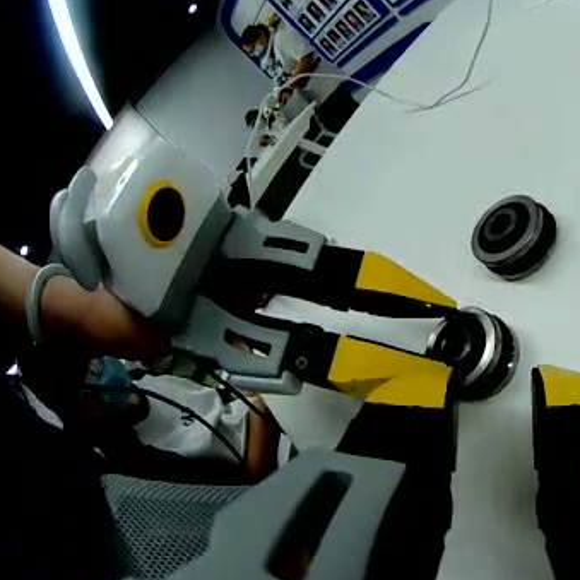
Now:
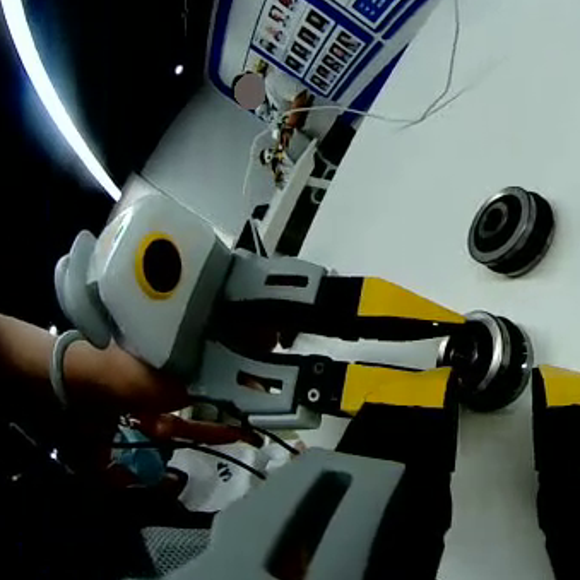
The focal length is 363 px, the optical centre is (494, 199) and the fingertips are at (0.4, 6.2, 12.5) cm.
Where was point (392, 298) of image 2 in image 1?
[391, 276]
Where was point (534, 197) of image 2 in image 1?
[541, 209]
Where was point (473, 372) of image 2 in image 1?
[462, 364]
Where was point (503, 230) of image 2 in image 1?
[509, 235]
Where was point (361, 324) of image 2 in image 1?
[357, 296]
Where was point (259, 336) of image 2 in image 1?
[250, 295]
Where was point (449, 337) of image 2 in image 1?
[441, 324]
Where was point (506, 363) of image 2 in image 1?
[495, 360]
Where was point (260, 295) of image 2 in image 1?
[258, 255]
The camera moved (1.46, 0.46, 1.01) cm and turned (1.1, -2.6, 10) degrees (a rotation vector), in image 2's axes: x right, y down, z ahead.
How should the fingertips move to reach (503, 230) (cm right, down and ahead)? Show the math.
Same point in image 1: (509, 235)
Lens distortion: small
Corrected for the turn = (509, 235) rotated by (-1.1, 2.6, -10) degrees = (532, 238)
Disparity in x = 532 - 503 = 29 px
Pixels from centre = 532 - 494 = 38 px
Depth = (focal length * move right - pixels from centre * move ahead) / disparity = (363 * 1.46 - 38 * 1.01) / 29 = (529.98 - 38.38) / 29 = 491.6 / 29 = 17.0 cm
Right of the camera = (x - centre x) * depth / focal length = (503 - 494) * 17.0 / 363 = 0.4 cm
Down from the camera = (y - centre y) * depth / focal length = (230 - 199) * 17.0 / 363 = 1.5 cm
From the fingertips = (right, down, depth) - fingertips = (0.4, 1.5, 17.0) - (0.4, 6.2, 12.5) = (0.0, -4.7, 4.5) cm
If I closed now, would that point be between the fingertips? no
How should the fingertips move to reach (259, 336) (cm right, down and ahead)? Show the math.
Same point in image 1: (250, 295)
Lens distortion: too large to triangulate
Depth ≈ 15.6 cm
Right of the camera ≈ -12.7 cm
Down from the camera ≈ 7.4 cm
From the fingertips = (right, down, depth) - fingertips = (-12.7, 7.4, 15.6) - (0.4, 6.2, 12.5) = (-13.1, 1.2, 3.1) cm
If I closed now, would that point be between the fingertips? no
